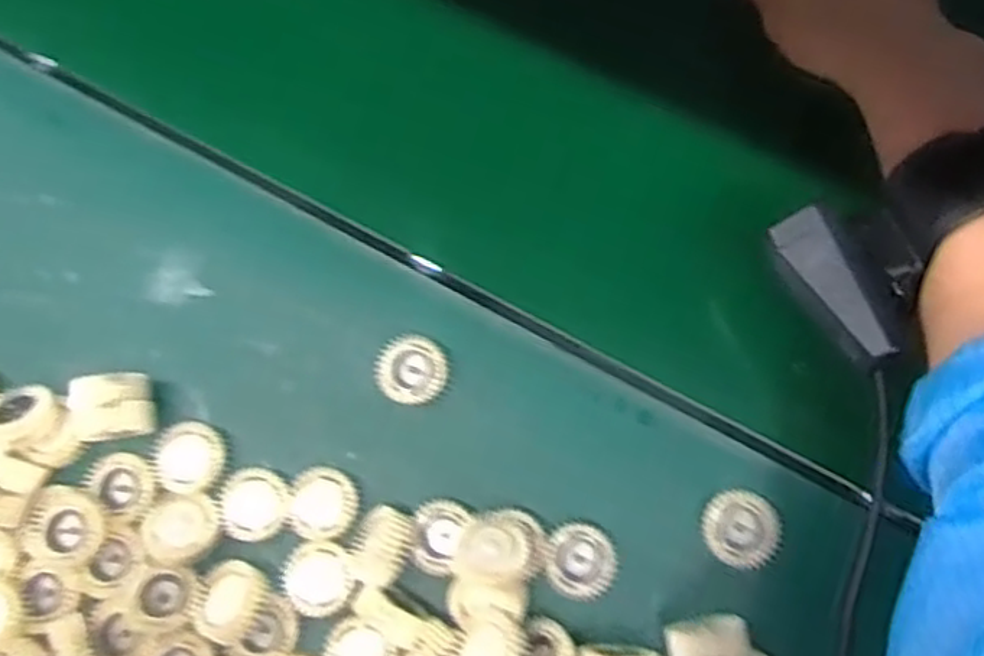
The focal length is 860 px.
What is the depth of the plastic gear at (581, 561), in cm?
37.1
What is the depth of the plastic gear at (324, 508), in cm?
38.1
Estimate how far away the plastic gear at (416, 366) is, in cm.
39.1
